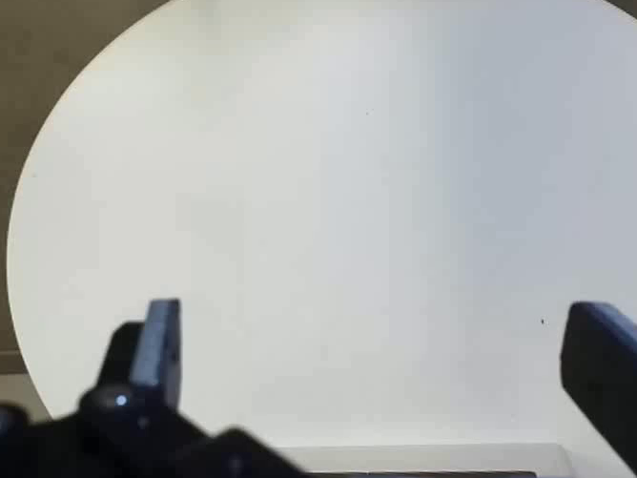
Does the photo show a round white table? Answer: yes
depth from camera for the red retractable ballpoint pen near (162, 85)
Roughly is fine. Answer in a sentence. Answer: This image doesn't seem to have a red retractable ballpoint pen in it.
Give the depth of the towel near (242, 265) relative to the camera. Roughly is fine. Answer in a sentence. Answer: I can't see the towel here.
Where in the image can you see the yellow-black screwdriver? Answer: No yellow-black screwdriver in view, so I can't say.
